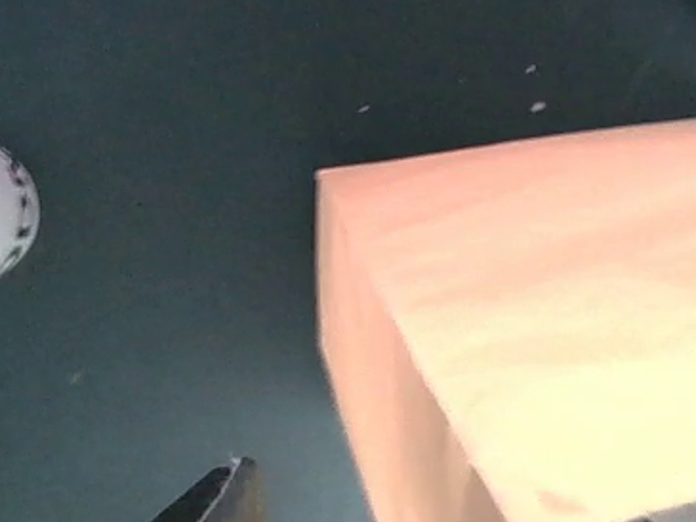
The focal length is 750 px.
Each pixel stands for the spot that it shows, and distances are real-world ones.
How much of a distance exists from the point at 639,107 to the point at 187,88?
0.21m

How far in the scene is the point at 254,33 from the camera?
12.92 inches

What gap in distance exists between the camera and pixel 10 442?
13.00 inches

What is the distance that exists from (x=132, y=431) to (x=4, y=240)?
10.3 cm

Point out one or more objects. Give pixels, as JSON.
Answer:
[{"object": "brown paper bag", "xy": [592, 338]}]

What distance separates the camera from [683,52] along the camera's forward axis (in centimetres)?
34.1

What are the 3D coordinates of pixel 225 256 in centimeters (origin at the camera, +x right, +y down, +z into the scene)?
(-5.3, -0.2, 33.3)

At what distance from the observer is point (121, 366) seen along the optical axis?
1.089 ft

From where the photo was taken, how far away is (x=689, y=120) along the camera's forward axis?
342 mm

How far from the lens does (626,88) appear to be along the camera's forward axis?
1.116ft

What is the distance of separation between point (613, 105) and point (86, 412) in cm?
27.3

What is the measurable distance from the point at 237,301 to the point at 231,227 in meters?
0.03

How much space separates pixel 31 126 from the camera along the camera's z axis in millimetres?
324

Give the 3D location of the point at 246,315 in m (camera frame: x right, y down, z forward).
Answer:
(-0.044, 0.024, 0.335)

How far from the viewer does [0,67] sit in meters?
0.32
